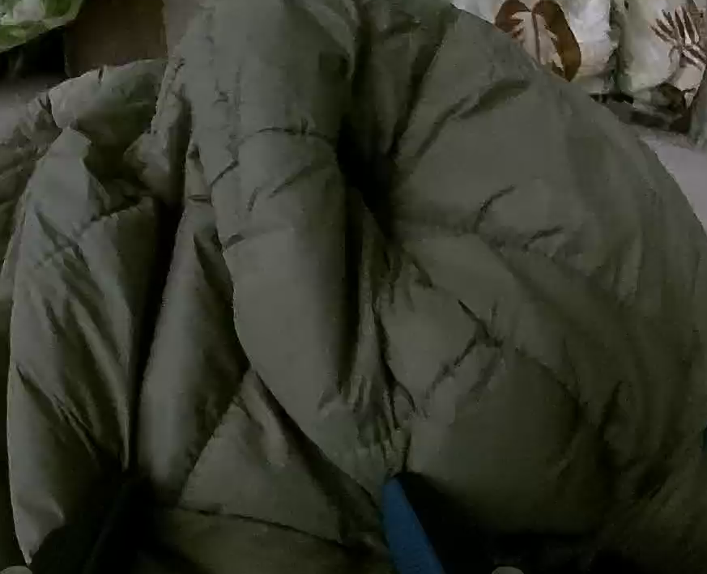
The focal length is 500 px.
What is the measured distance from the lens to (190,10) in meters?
0.361

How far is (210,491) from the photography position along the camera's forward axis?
0.093 meters

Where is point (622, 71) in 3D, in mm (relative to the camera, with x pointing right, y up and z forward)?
(319, 254, 484)

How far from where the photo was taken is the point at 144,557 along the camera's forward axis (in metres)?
0.084

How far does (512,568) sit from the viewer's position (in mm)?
72

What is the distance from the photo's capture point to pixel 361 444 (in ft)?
0.318

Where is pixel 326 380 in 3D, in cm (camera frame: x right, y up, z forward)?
(-0.5, -1.8, 9.6)

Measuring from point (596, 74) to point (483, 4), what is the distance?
0.149m

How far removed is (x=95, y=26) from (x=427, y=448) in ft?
1.442

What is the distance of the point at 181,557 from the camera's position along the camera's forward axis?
86 mm

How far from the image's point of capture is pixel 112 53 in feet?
1.240

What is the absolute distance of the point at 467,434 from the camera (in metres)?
0.094

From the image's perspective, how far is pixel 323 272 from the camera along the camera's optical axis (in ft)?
0.323

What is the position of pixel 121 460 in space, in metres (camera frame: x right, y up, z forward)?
(-0.050, -0.037, 0.096)
